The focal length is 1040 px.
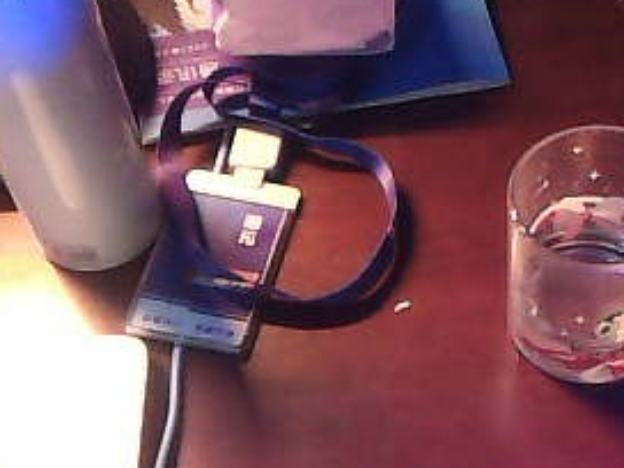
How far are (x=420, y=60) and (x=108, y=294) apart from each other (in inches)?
8.54

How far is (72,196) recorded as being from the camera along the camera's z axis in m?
0.495

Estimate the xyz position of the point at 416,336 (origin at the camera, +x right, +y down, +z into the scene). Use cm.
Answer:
(4.9, 4.8, 49.0)

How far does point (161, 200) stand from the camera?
541 mm

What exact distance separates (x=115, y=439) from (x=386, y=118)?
0.231m

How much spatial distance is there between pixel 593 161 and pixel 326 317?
0.148 meters

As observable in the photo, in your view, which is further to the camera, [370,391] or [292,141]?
[292,141]

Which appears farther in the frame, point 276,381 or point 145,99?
point 145,99

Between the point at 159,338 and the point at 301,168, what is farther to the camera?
the point at 301,168

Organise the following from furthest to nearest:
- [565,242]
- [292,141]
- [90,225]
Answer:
[292,141], [90,225], [565,242]

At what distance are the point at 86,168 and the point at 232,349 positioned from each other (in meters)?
0.104

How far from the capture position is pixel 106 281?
534 millimetres

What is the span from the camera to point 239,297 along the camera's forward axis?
0.511 meters

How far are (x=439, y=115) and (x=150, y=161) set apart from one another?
0.519ft

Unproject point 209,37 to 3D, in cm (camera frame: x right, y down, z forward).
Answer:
(-5.7, -11.2, 62.3)

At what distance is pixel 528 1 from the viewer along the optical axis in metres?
0.631

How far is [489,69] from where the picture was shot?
0.591 m

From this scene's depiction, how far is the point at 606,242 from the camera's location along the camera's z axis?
1.490 feet

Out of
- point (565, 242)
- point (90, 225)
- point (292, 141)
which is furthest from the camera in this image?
point (292, 141)

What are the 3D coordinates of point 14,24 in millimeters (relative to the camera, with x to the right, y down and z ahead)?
(-110, -78, 417)

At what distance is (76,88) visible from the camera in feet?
1.479

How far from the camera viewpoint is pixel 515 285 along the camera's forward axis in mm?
449

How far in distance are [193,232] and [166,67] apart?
0.403ft
